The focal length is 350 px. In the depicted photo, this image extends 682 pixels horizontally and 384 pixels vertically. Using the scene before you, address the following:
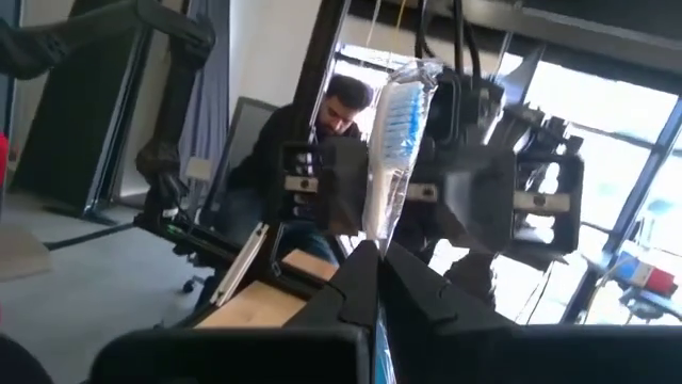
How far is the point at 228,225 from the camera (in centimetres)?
147.0

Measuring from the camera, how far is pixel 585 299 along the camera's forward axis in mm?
2366

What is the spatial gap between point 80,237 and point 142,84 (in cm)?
106.7

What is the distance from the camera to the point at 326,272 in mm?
723

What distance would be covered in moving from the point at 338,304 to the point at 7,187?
3179 millimetres

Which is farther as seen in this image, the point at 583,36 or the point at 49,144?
the point at 583,36

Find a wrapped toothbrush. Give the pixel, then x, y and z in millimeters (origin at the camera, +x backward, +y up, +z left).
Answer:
[395,128], at (-107, 19, -15)

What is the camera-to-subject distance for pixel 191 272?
6.672 feet

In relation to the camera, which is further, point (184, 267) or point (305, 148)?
point (184, 267)

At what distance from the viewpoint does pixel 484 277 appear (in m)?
0.52

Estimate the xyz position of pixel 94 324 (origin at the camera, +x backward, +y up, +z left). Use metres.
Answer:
(-1.458, -0.567, 1.083)

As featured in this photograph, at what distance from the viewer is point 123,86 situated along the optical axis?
7.150 ft

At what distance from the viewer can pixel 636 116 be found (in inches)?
118.16

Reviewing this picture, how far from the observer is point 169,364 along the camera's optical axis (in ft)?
0.12

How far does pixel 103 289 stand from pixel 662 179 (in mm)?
4180

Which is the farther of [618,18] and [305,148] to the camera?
[618,18]

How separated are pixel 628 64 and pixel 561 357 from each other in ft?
12.99

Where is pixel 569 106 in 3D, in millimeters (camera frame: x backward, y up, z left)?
(-3127, 781, -2023)
